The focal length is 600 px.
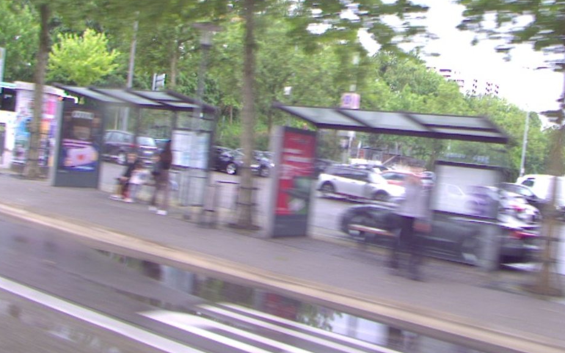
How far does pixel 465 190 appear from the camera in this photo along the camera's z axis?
11.6 meters

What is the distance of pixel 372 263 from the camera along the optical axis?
11229 mm

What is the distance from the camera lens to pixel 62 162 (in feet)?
58.0

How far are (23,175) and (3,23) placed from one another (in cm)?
2297

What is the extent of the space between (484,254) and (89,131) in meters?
12.2

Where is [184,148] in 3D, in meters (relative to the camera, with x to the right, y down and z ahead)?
(-2.54, -0.72, 16.51)

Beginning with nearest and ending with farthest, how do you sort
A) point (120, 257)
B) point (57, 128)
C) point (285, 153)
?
point (120, 257), point (285, 153), point (57, 128)

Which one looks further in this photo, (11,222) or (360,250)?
(360,250)

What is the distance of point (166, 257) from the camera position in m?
9.74

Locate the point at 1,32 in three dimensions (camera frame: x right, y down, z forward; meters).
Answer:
(-17.01, -8.49, 39.64)

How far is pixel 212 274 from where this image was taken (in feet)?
30.3

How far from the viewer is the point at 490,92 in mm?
64436

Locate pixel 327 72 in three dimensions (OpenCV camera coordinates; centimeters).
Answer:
(326, -713, 4313)

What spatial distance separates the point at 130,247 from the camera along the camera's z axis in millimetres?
10281

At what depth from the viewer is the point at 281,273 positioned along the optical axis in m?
8.84

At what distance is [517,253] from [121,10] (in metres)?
10.4

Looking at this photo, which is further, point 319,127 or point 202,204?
point 202,204

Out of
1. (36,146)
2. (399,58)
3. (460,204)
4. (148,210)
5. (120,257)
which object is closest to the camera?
(120,257)

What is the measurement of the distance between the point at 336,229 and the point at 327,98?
28091 millimetres

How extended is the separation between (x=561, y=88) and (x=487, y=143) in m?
2.01

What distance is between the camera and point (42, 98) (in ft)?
63.7

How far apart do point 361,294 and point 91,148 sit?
12.5 meters

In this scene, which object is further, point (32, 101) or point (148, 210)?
point (32, 101)
